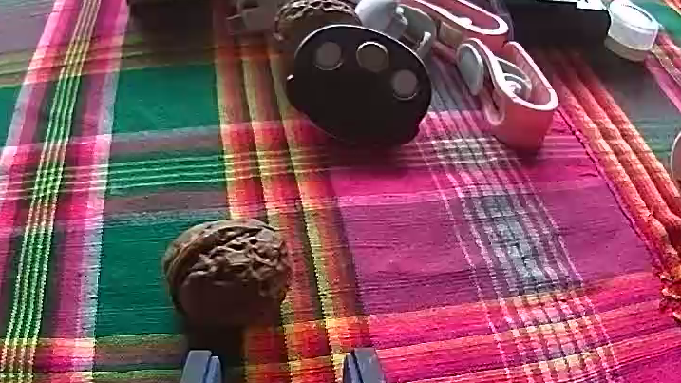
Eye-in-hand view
If you had to point to where the walnut at 223,269 is, would you point left or right of centre? Answer: Left
Which way should the walnut at 223,269 slide to get farther from the centre of the photo, right or left? Answer: Left
